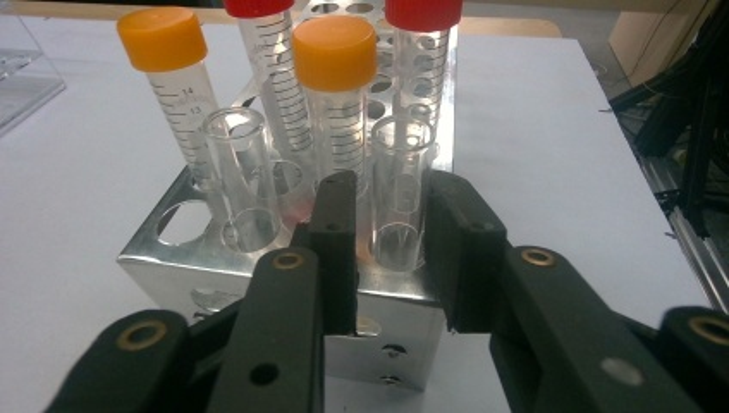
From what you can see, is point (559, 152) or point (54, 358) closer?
point (54, 358)

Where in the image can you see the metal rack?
(250, 260)

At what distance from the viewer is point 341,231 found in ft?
0.246

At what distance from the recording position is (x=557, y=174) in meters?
0.243

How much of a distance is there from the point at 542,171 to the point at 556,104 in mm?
86

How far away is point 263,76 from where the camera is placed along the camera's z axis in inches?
4.89

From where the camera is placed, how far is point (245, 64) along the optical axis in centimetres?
35.1

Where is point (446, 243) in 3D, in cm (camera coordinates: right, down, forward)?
(1.8, 0.8, 8.2)

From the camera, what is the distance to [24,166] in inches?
10.26

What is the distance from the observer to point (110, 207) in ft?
0.760

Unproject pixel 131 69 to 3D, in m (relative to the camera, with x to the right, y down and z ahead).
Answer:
(-0.222, -0.130, 0.353)

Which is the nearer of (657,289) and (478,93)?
(657,289)

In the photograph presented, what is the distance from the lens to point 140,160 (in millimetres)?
261

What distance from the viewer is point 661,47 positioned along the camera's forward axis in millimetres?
1356

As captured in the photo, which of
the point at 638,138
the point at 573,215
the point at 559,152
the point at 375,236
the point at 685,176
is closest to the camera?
the point at 375,236

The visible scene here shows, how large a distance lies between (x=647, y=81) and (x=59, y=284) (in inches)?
58.92

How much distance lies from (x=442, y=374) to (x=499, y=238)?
0.357 ft

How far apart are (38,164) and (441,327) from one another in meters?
0.301
